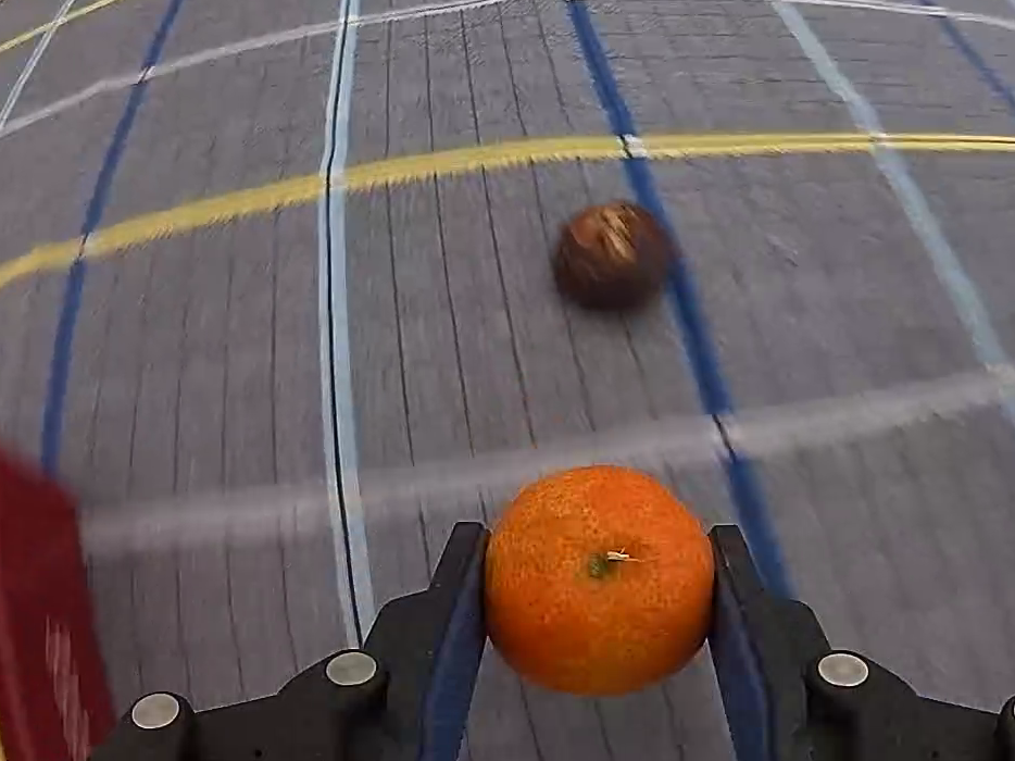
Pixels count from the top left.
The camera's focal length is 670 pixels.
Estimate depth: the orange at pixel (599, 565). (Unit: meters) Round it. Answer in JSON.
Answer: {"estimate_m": 0.09}
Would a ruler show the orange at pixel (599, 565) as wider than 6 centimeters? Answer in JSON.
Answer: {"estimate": false}
